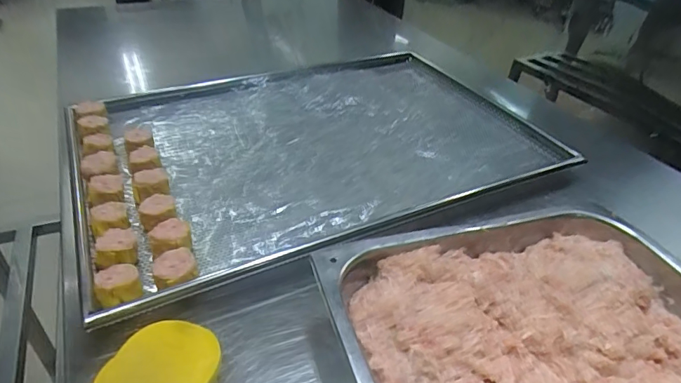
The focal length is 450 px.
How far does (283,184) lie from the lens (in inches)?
22.43

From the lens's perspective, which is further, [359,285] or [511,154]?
[511,154]

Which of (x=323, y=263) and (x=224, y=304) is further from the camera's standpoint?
(x=224, y=304)

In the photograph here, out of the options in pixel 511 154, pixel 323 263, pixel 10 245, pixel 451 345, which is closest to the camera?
pixel 451 345

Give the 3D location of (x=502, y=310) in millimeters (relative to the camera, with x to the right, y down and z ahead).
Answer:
(137, 101, 379)

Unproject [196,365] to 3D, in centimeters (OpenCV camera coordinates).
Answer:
(-10.8, 13.1, 33.4)

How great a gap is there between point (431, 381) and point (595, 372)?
12.8 centimetres

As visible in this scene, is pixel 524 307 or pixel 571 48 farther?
pixel 571 48

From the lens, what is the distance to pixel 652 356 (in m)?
0.356

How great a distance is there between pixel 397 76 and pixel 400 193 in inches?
14.70

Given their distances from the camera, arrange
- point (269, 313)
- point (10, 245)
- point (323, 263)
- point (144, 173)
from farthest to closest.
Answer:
1. point (10, 245)
2. point (144, 173)
3. point (269, 313)
4. point (323, 263)

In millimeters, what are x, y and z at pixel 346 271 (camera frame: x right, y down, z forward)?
(5, 68, 377)

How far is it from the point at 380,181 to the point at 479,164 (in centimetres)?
15.7

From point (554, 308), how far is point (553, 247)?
75 millimetres

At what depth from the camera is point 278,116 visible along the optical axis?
2.294ft

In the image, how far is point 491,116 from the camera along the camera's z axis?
71.9cm

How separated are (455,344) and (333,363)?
0.340 feet

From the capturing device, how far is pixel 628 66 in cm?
188.6

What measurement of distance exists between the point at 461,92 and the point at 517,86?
1.008 m

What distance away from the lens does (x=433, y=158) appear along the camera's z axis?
63.4 centimetres

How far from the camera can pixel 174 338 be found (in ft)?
1.153

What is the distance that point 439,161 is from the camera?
0.630 m

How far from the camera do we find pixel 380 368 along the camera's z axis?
0.326 metres
